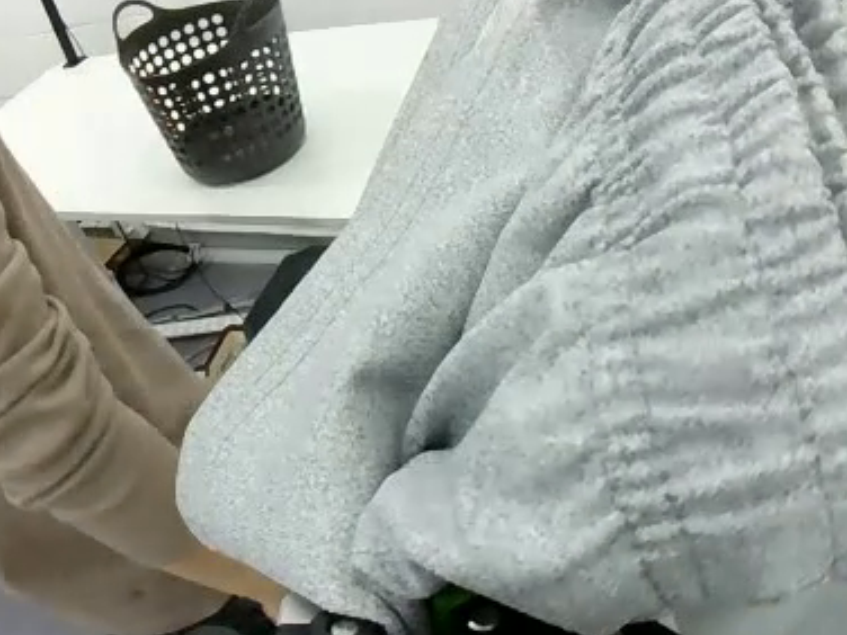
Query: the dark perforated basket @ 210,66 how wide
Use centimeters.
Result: 19.8 centimeters.
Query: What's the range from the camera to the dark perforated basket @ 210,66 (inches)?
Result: 37.8 inches.
